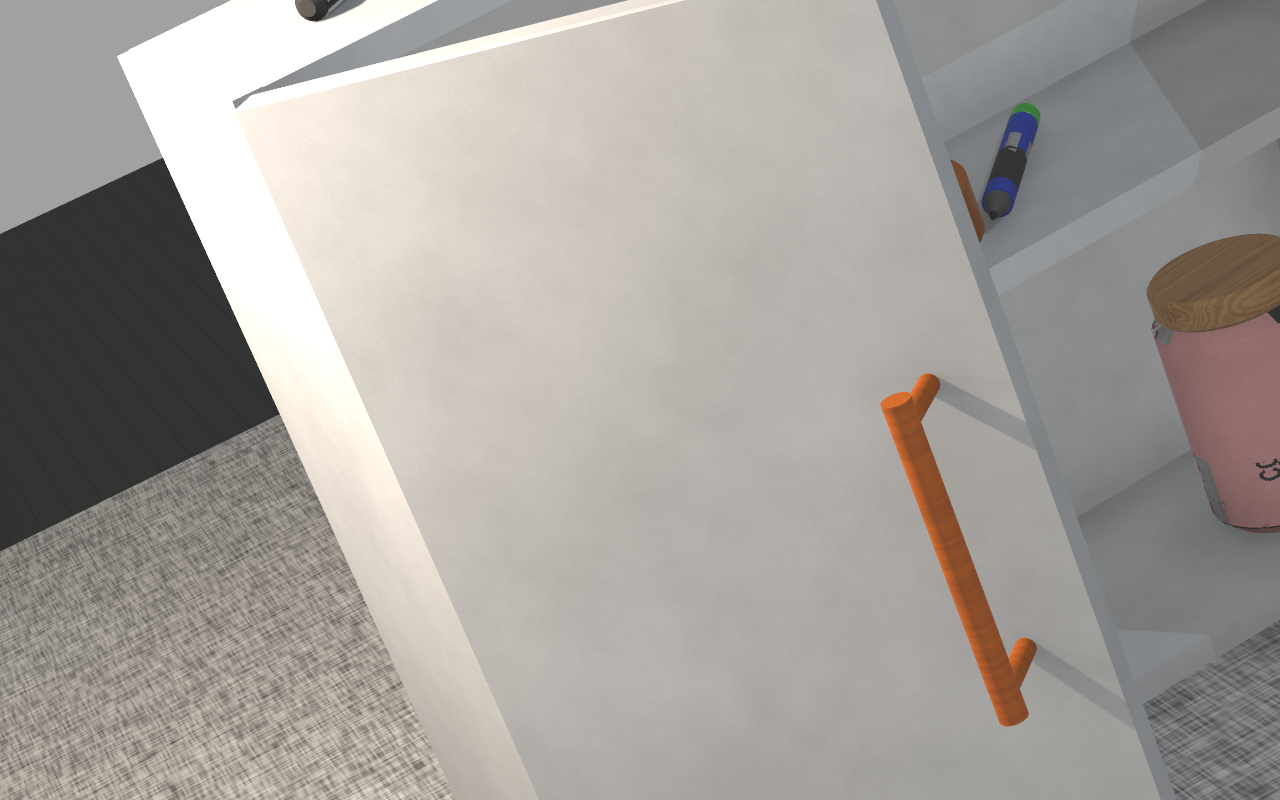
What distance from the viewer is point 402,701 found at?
1.634 metres

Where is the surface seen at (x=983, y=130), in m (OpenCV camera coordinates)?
(0.157, -0.123, 1.436)

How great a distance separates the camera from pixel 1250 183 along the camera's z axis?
4.977 feet

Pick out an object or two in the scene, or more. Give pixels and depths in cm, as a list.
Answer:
- marker [1011,161]: 135.0 cm

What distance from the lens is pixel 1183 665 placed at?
1.367 meters

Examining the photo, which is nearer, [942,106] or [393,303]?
[393,303]

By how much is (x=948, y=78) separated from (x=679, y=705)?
382mm

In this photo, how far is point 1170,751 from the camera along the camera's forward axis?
4.329ft

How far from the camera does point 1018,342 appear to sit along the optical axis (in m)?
1.480

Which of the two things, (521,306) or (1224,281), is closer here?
(521,306)

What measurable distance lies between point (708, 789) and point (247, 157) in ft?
0.971

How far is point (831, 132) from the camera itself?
104.6 cm

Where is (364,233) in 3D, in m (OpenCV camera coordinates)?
(-0.099, -0.060, 1.131)

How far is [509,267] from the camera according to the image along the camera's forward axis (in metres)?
1.117

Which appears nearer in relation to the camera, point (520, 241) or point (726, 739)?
point (520, 241)

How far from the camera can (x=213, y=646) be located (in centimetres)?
178.8

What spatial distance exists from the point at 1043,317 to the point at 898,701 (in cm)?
37.7

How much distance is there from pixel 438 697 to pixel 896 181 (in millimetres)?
385
